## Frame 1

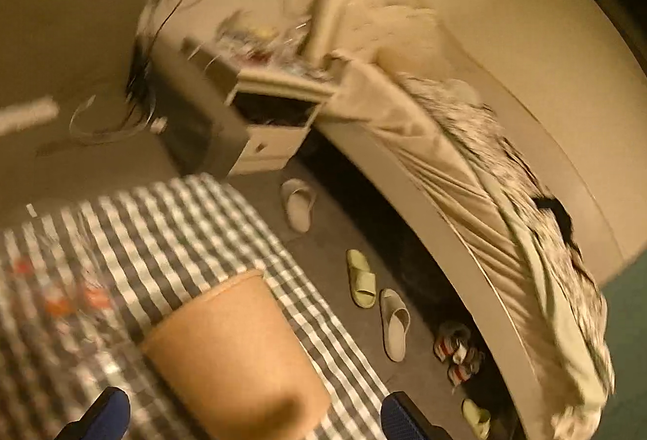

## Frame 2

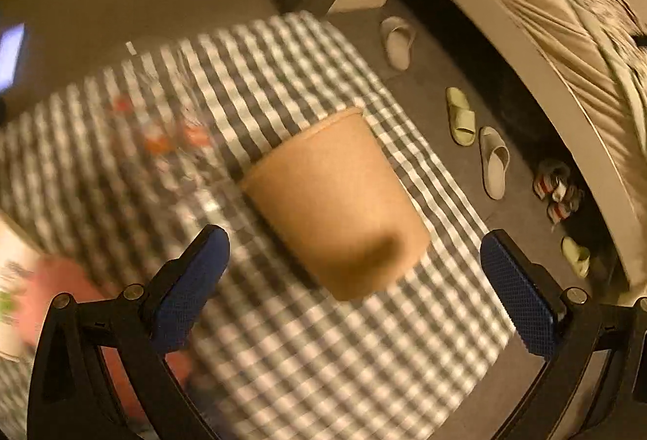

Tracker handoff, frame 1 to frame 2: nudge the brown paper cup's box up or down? up
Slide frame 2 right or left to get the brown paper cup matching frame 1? left
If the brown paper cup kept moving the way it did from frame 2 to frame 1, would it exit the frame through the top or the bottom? the bottom
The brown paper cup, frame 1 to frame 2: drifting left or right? right
